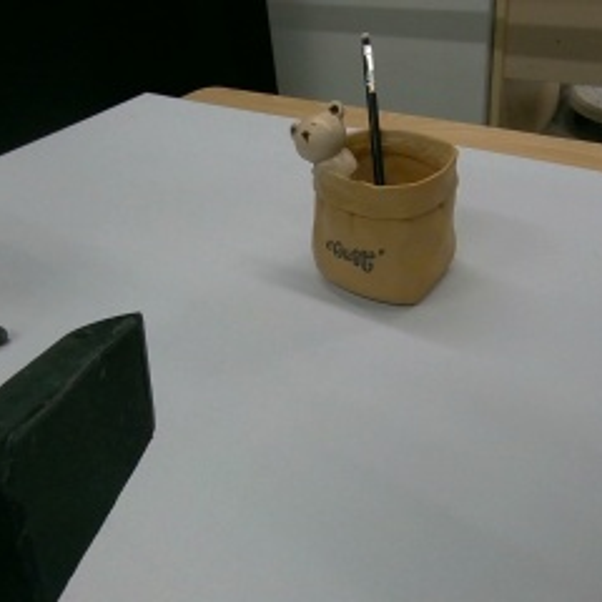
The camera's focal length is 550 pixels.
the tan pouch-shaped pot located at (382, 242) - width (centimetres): 7.5
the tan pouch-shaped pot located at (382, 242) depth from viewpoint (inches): 11.2
